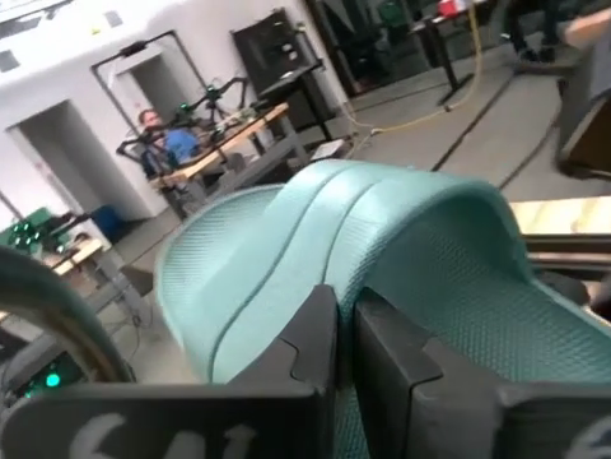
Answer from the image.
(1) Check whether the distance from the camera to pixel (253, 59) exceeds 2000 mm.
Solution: Yep.
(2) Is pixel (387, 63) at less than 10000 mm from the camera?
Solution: Yep.
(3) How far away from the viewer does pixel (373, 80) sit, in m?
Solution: 5.318 m.
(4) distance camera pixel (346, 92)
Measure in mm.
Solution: 5509 mm.
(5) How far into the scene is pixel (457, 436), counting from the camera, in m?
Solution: 0.046 m.
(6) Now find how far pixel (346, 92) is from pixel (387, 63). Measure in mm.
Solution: 646 mm.
